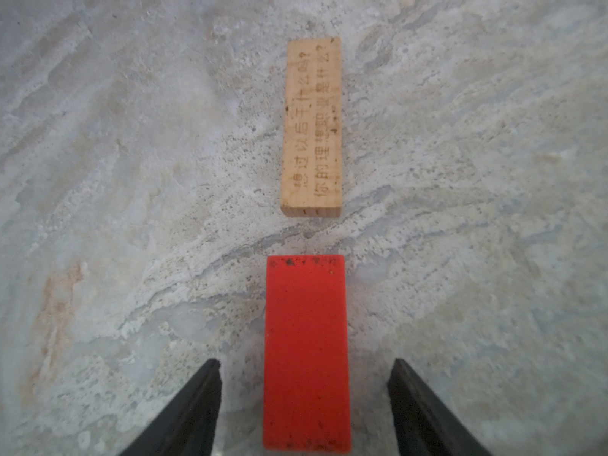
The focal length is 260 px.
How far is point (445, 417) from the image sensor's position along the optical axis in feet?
0.220

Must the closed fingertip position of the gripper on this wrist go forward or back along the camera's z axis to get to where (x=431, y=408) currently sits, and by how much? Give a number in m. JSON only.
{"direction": "back", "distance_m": 0.025}

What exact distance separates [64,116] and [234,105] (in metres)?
0.094

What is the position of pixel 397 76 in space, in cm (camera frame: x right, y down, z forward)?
(4.7, -7.2, 12.8)

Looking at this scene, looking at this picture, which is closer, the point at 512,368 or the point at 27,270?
the point at 512,368

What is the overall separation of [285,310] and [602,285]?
126 mm

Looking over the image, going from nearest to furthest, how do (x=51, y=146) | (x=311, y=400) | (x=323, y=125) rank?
(x=311, y=400), (x=323, y=125), (x=51, y=146)

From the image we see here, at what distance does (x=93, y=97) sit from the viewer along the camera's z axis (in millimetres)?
141

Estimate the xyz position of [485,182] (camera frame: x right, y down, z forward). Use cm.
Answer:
(8.1, -1.9, 11.3)

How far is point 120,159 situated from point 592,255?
0.217 meters

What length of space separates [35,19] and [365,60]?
201 millimetres

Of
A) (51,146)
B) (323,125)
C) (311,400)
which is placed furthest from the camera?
(51,146)

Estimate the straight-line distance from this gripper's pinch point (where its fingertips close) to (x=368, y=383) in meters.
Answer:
0.024

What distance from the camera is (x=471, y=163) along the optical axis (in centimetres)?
11.5

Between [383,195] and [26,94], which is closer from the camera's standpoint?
[383,195]

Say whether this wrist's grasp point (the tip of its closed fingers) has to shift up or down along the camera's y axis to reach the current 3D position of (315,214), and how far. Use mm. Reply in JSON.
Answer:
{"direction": "up", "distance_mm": 56}

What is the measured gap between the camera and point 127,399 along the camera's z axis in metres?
0.106

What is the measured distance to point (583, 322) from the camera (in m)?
0.098

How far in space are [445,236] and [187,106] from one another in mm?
139

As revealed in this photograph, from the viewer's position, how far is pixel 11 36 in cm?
15.7

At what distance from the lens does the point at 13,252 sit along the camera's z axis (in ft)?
0.410

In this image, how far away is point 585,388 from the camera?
0.305 ft

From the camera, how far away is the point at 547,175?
0.365 feet

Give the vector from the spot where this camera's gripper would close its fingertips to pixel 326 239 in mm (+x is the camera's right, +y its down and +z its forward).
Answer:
(8, -46, 17)

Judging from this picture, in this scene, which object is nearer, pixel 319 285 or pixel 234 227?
pixel 319 285

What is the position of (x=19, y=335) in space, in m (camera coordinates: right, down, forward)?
(-0.127, 0.045, 0.116)
